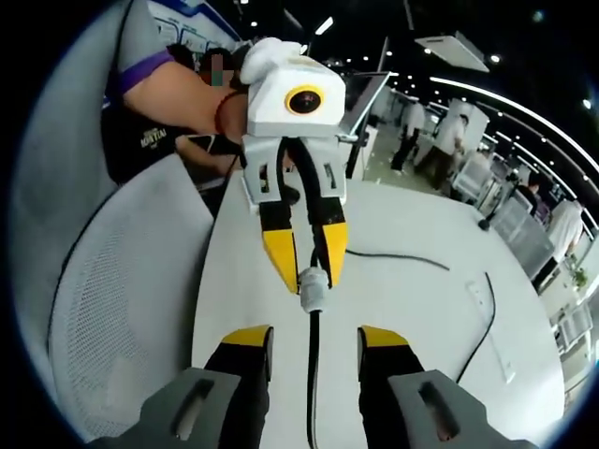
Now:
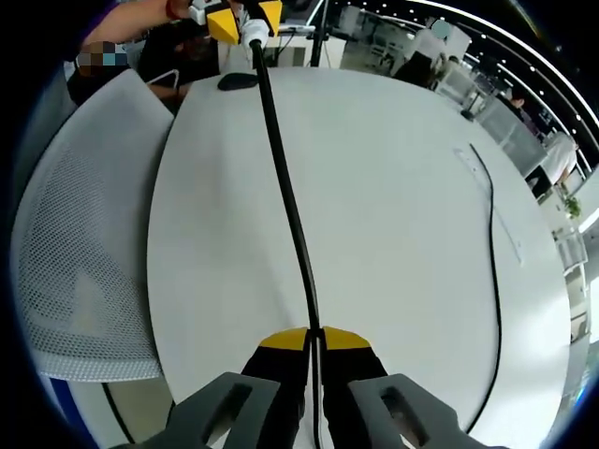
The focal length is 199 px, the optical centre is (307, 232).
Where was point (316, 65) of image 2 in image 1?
[351, 174]
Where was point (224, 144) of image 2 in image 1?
[264, 284]
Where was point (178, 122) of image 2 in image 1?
[218, 226]
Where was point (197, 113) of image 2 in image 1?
[237, 226]
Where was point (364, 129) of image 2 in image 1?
[389, 277]
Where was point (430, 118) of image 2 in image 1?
[450, 244]
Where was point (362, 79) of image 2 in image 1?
[393, 199]
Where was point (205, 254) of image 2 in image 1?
hidden
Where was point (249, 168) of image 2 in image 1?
[286, 321]
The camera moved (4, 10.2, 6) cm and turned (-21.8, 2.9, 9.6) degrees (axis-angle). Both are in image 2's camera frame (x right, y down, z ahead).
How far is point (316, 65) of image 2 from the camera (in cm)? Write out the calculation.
Same point in image 1: (351, 174)
Lens distortion: too large to triangulate
Depth: about 56.3 cm
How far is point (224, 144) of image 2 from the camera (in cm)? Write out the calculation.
Same point in image 1: (264, 284)
Lens distortion: too large to triangulate
Depth: about 24.5 cm
